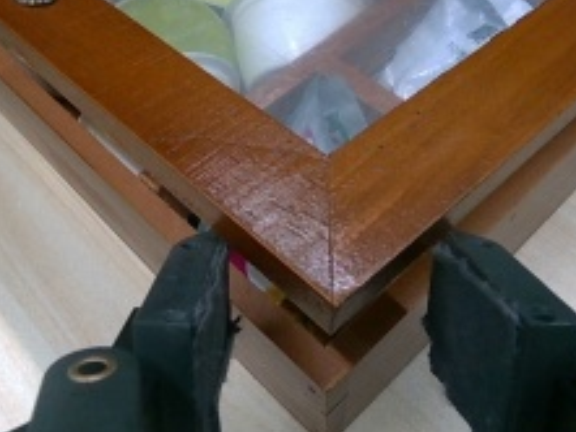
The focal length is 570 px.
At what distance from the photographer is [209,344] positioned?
3.02 inches

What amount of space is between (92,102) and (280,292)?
51mm

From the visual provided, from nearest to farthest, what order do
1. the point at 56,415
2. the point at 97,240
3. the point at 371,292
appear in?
1. the point at 56,415
2. the point at 371,292
3. the point at 97,240

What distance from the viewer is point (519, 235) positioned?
15.8cm

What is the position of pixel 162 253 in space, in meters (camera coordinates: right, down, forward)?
(-0.029, 0.009, 0.129)

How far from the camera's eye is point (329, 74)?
5.95 inches

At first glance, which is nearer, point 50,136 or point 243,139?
point 243,139

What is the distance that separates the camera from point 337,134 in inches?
5.31

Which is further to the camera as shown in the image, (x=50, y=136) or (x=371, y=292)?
(x=50, y=136)

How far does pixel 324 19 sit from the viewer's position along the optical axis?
169 millimetres

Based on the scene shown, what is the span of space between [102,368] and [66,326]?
11.5 centimetres

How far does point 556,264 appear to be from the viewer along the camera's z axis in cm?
17.3

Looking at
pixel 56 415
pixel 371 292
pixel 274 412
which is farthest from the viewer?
pixel 274 412

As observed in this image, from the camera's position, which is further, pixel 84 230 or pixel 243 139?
pixel 84 230

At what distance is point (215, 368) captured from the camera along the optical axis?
0.080 m

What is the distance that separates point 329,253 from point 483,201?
0.126 feet

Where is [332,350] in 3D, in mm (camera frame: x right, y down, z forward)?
(7, 22, 90)

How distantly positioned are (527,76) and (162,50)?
71mm

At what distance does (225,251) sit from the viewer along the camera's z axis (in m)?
0.090

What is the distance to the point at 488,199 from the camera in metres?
0.106

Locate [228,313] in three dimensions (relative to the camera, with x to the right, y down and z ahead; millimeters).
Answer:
(-9, 15, 88)

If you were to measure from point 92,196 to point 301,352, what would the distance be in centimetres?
10.6

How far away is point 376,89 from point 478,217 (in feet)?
0.189
